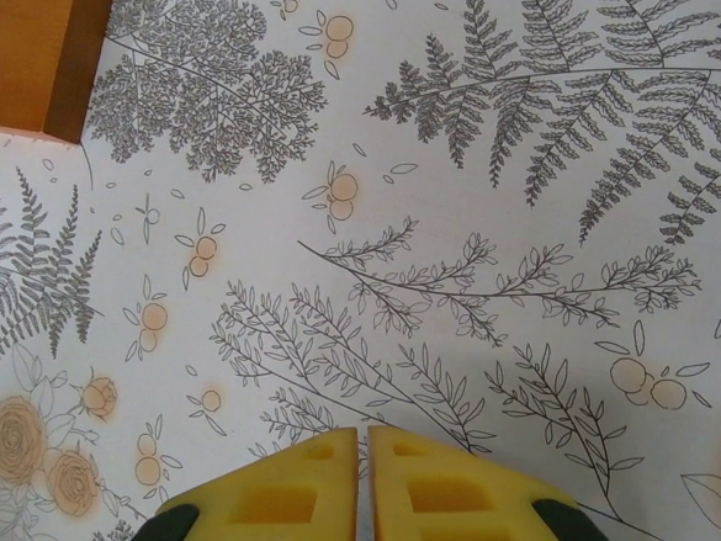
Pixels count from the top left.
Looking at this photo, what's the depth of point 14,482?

21.7 cm

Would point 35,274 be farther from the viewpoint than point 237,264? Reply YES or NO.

YES

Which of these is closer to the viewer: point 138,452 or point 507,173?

point 507,173

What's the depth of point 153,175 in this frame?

20.1 cm

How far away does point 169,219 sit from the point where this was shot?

19.6 cm

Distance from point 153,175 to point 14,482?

15.5 cm

